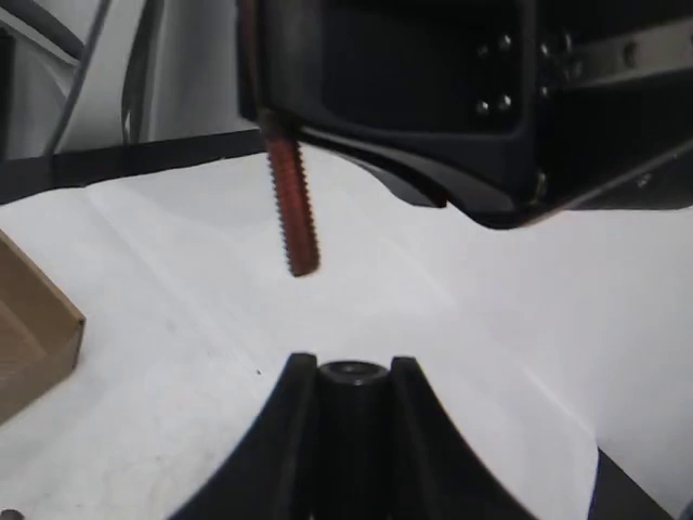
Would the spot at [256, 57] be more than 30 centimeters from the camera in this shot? No.
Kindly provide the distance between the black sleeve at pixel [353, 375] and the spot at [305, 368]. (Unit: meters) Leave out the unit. 0.010
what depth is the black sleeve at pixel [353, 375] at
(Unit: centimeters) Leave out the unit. 10.3
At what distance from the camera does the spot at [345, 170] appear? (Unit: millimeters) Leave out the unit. 619
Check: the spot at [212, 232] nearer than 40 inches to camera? Yes.
